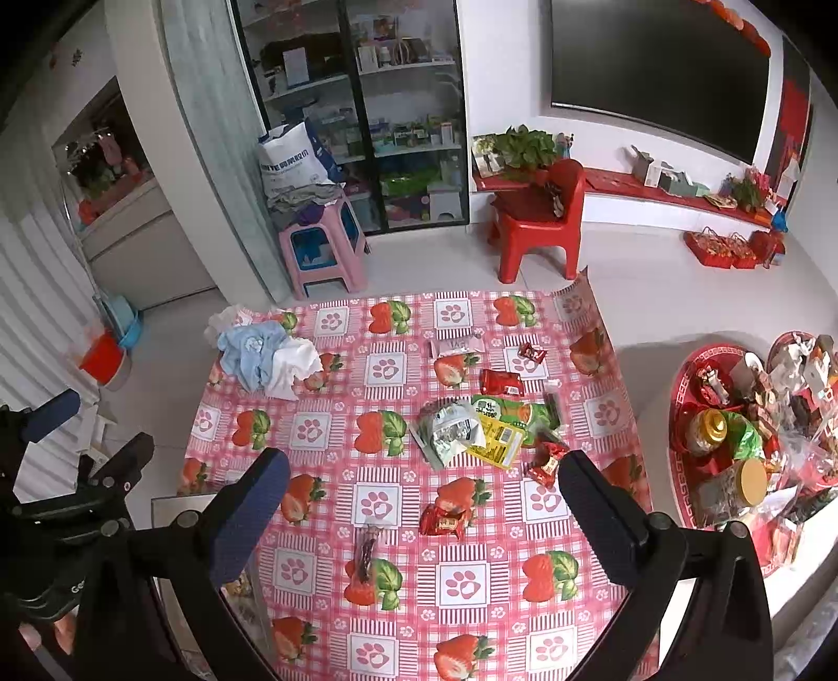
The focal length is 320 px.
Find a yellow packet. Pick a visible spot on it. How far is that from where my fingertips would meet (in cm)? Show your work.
Where the fingertips would meet: pixel (424, 446), depth ≈ 12.9 cm
Yellow packet: pixel (504, 440), depth ≈ 48.4 cm
Ahead = object depth − fingertip depth = 48.4 − 12.9 = 35.5 cm
Right of the fingertips ≈ 12.8 cm
Down from the fingertips ≈ 9.4 cm
Total distance = √(ahead² + right² + down²) = √(35.5² + 12.8² + 9.4²) = 38.9 cm
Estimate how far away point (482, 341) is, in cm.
60.5
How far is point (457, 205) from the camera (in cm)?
161.1
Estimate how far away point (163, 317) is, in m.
1.703
